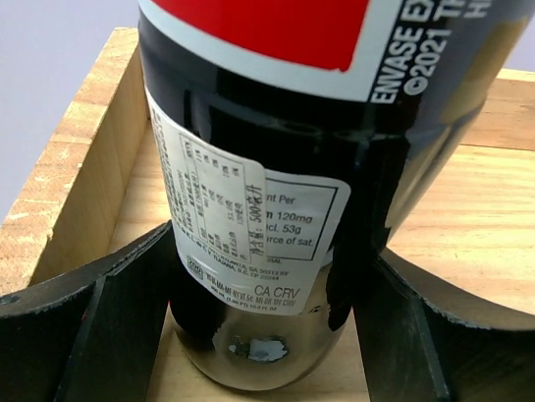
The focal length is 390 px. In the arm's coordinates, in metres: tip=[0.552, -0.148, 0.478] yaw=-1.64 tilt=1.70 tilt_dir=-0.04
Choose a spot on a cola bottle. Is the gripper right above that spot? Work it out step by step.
Cola bottle: pixel (318, 80)
Where the gripper would land: (251, 280)
Error right in the image ~ -0.003 m
Error up in the image ~ -0.048 m (as if seen from straight overhead; perspective puts the point's pixel above the landing spot)
Image right, in the arm's axes = (cos(yaw), sin(yaw)) = (cos(-1.64), sin(-1.64)) = (-0.069, -0.998)
Image up, in the arm's axes = (-sin(yaw), cos(yaw)) = (0.998, -0.069)
Move = error right * image right + error up * image up = -0.003 * (-0.069, -0.998) + (-0.048) * (0.998, -0.069) = (-0.048, 0.006) m
Target = tip + move = (0.552, -0.148) + (-0.048, 0.006) = (0.504, -0.142) m
Length of the move = sqrt((-0.048)**2 + 0.006**2) = 0.048 m
Lined up (within 0.02 m)? 0.048 >= 0.02, so no
